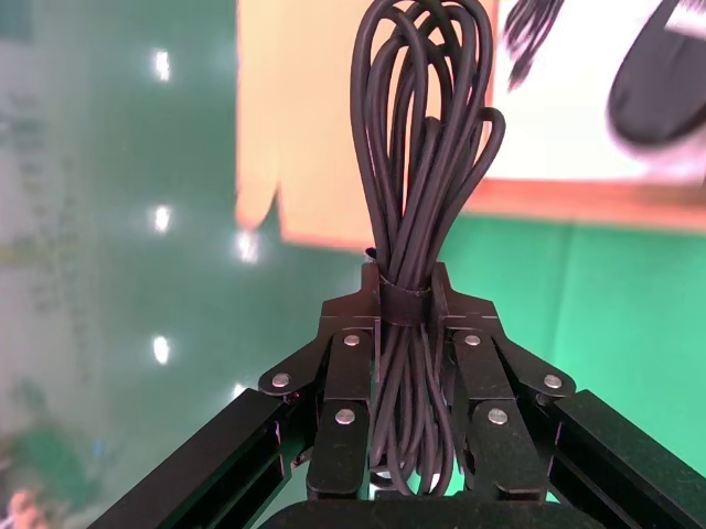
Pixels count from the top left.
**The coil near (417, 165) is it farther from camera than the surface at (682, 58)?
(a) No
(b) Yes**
a

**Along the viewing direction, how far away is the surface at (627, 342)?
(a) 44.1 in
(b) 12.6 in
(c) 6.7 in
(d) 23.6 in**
b

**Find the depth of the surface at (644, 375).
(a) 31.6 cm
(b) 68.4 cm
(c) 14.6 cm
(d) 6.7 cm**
a

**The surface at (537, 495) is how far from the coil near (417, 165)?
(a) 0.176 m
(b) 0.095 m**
b

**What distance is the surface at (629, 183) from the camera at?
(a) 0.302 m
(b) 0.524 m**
a

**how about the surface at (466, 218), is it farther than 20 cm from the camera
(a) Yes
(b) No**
a

